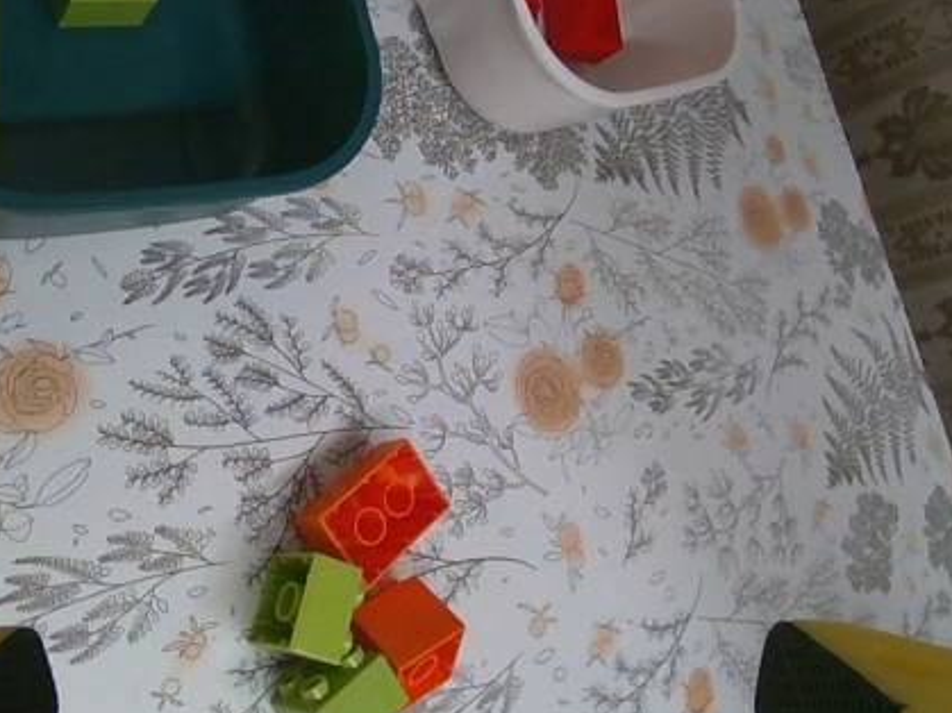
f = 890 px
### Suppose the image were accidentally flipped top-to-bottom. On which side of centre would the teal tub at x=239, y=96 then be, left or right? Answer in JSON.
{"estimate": "left"}

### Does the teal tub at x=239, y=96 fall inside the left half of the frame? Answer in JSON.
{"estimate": "yes"}

